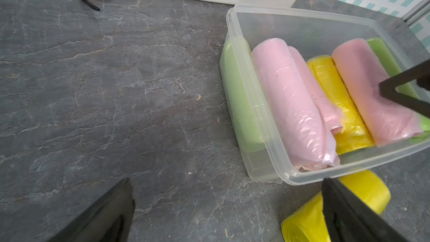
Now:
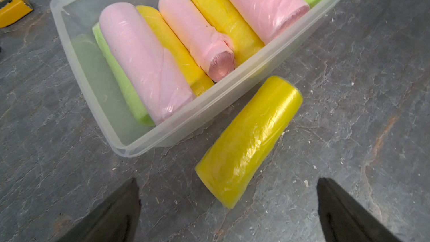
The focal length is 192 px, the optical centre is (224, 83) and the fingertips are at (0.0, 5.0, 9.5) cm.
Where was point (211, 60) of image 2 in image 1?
[331, 128]
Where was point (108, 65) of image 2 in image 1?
[227, 74]
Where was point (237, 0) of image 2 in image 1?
[363, 97]
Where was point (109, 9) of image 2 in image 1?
[277, 40]
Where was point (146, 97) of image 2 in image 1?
[303, 133]
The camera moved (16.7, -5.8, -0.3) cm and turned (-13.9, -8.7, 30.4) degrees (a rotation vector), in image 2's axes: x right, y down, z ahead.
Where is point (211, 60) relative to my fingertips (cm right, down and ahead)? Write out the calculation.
Same point in image 1: (331, 128)
Lens distortion: small
With the camera's turn undone = (331, 128) rotated by (13.9, 8.7, -30.4) degrees = (370, 10)
Shift in x = 370 − 211 = 159 px
Pixels from centre = 370 − 224 = 146 px
Depth = (focal length × move right − pixels from centre × move ahead) / shift = (192 × 16.7 − 146 × (-0.3)) / 159 = (3206.4 − (-43.8)) / 159 = 3250.2 / 159 = 20.4 cm
Right of the camera ≈ -1.4 cm
Down from the camera ≈ -2.2 cm
Offset = (right, down, depth) − fingertips = (-1.4, -2.2, 20.4) − (0.0, 5.0, 9.5) = (-1.4, -7.2, 10.9) cm
Between the fingers? no
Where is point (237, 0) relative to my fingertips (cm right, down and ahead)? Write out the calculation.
Same point in image 1: (363, 97)
Lens distortion: small
With the camera's turn undone = (363, 97) rotated by (13.9, 8.7, -30.4) degrees = (395, -46)
Shift in x = 395 − 237 = 158 px
Pixels from centre = 395 − 224 = 171 px
Depth = (focal length × move right − pixels from centre × move ahead) / shift = (192 × 16.7 − 171 × (-0.3)) / 158 = (3206.4 − (-51.3)) / 158 = 3257.7 / 158 = 20.6 cm
Right of the camera ≈ 1.3 cm
Down from the camera ≈ -8.3 cm
Offset = (right, down, depth) − fingertips = (1.3, -8.3, 20.6) − (0.0, 5.0, 9.5) = (1.3, -13.3, 11.1) cm
Between the fingers? no
